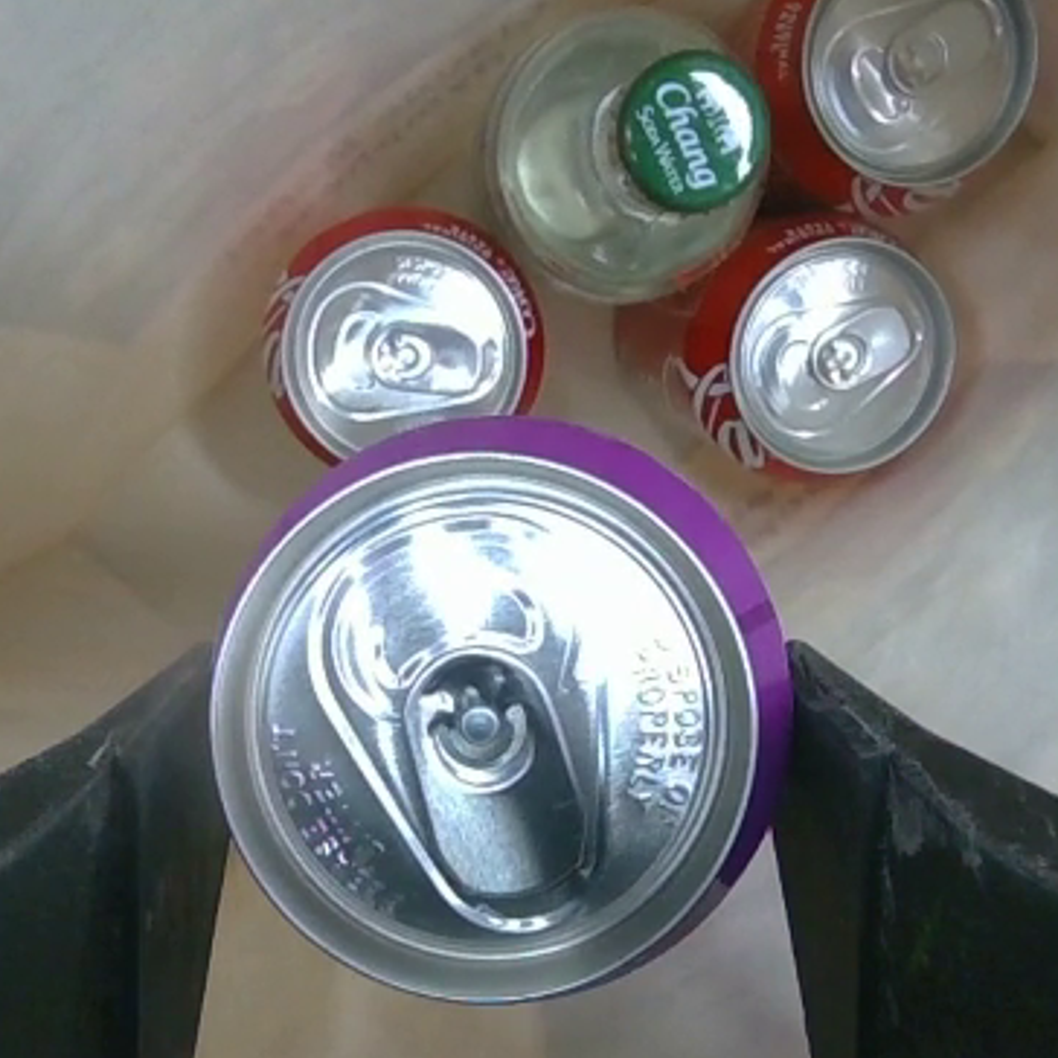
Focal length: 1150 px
Operator: Length of the straight line joining the green-capped bottle at pixel (x=629, y=132) and the beverage can at pixel (x=405, y=324)?
1. 7.6 centimetres
2. 0.8 centimetres
3. 1.6 centimetres
4. 3.5 centimetres
Robot: 1. 7.6 centimetres
Operator: How far away does the purple can at pixel (x=507, y=707) sit from the point where this was shot?
1. 23.8 centimetres
2. 11.4 centimetres
Robot: 2. 11.4 centimetres
Operator: would the purple can at pixel (x=507, y=707) be more than 9 centimetres across
1. No
2. Yes
Robot: 1. No
